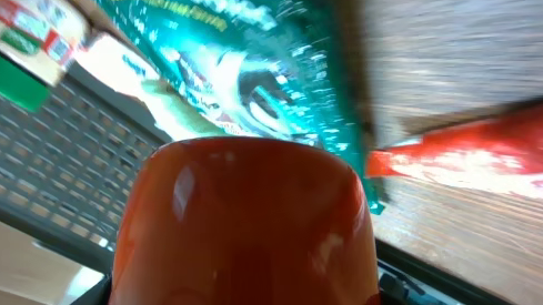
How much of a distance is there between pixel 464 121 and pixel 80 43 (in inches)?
10.62

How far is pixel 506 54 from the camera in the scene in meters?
0.084

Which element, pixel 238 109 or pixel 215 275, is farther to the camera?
pixel 238 109

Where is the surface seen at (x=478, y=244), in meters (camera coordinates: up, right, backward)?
(-0.053, 0.118, -0.216)

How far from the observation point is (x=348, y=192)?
78 millimetres

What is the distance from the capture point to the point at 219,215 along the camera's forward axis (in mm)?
67

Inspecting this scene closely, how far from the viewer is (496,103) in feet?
0.327

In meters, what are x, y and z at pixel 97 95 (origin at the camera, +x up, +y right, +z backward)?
(0.094, -0.288, -0.571)

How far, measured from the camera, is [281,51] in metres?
0.117

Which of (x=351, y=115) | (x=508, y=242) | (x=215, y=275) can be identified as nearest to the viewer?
(x=215, y=275)

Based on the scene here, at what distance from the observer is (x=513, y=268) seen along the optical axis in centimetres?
21.8

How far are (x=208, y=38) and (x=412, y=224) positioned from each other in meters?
0.198

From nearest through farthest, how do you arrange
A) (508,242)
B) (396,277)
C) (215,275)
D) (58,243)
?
1. (215,275)
2. (508,242)
3. (396,277)
4. (58,243)

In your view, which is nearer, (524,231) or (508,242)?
(524,231)

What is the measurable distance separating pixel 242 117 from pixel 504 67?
14.1 centimetres

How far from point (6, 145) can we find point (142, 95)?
352 millimetres

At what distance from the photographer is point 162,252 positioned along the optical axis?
67 millimetres

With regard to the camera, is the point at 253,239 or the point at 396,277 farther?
the point at 396,277

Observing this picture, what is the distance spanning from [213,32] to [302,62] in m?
0.035

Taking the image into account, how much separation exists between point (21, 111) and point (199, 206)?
0.577 metres

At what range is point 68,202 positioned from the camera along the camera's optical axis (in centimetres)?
55.2

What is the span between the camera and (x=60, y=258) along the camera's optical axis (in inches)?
37.82

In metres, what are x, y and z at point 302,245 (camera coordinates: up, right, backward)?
(-0.018, 0.006, -0.068)
